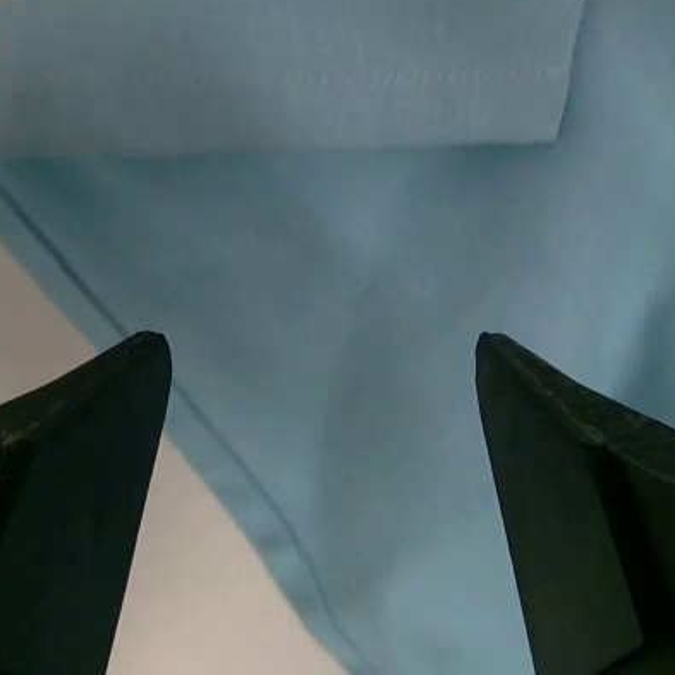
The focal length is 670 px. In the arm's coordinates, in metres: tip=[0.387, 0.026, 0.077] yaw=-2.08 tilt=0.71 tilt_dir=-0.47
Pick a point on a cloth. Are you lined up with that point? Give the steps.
Cloth: at (603, 164)
Spot straight below the gripper: (334, 292)
Offset right in the image ≈ 0.078 m
Offset up in the image ≈ 0.038 m
Image right, in the arm's axes = (cos(yaw), sin(yaw)) = (cos(-2.08), sin(-2.08)) = (-0.487, -0.873)
Image up, in the arm's axes = (-sin(yaw), cos(yaw)) = (0.873, -0.487)
Move = offset right × image right + offset up × image up = 0.078 × (-0.487, -0.873) + 0.038 × (0.873, -0.487) = (-0.005, -0.087) m
Goal = tip + move = (0.387, 0.026) + (-0.005, -0.087) = (0.382, -0.061) m
Length of the move = √((-0.005)² + (-0.087)²) = 0.087 m
Lined up (within 0.02 m)? 0.087 ≥ 0.02, so no
